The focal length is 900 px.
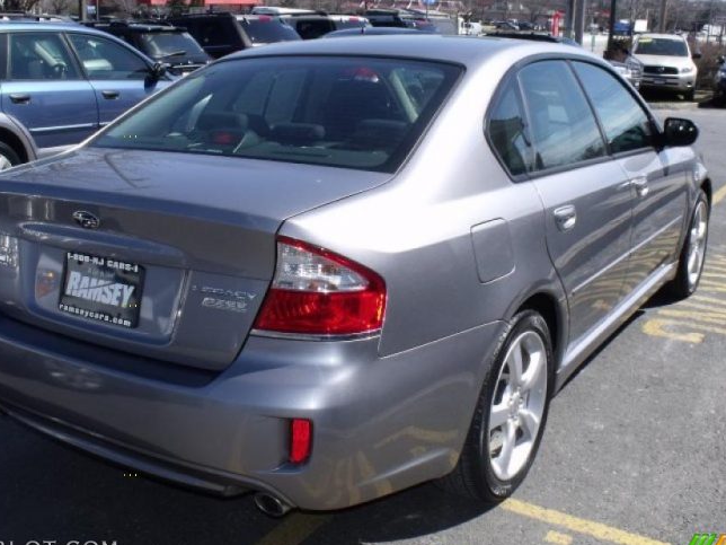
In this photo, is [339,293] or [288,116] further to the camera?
[288,116]

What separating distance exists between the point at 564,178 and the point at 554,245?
1.31ft

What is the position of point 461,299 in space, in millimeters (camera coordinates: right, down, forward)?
(315, 86, 2881)

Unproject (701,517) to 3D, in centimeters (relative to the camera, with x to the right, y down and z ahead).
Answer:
(126, 91, 338)

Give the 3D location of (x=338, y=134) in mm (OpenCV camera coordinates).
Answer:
(-90, -512, 3336)

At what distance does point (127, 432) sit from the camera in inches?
106

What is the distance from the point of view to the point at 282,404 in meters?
2.48

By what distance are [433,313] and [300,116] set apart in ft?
3.77

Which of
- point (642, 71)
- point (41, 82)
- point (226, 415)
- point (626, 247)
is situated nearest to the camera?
point (226, 415)

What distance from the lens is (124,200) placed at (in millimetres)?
2769

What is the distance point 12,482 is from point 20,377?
0.75 meters

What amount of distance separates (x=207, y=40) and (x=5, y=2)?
4.73 meters

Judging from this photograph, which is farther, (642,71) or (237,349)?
(642,71)

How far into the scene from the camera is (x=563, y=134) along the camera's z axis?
154 inches

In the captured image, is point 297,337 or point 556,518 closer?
point 297,337

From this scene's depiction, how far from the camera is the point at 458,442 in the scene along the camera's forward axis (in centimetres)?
298

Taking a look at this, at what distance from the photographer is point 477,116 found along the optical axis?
3291 mm

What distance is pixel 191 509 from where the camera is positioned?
3367mm

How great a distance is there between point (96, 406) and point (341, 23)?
19.1m

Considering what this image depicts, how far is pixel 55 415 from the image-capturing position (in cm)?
289

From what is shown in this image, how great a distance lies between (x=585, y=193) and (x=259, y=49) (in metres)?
1.63

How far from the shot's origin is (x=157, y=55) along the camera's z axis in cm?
1220

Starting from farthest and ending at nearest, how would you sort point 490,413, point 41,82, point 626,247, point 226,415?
1. point 41,82
2. point 626,247
3. point 490,413
4. point 226,415
